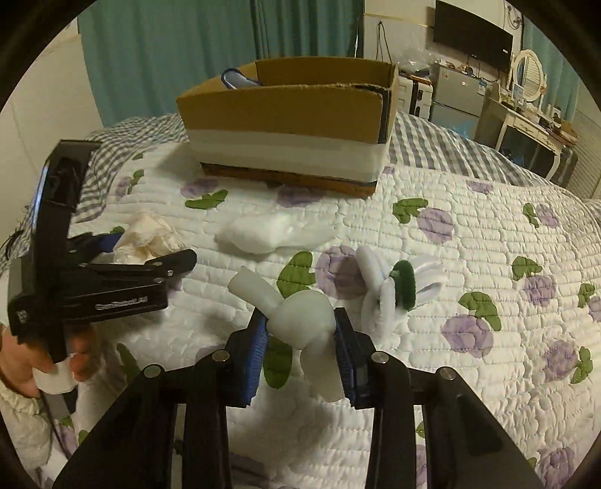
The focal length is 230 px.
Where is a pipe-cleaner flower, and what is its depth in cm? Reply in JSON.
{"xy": [394, 286], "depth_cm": 14.2}
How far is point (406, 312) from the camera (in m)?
0.137
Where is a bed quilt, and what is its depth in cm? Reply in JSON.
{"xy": [468, 244], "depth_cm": 18.6}
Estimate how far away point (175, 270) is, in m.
0.158
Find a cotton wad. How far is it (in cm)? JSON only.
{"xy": [263, 235], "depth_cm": 17.2}
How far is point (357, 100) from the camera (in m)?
0.141
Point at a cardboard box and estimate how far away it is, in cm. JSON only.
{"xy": [289, 135], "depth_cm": 18.3}
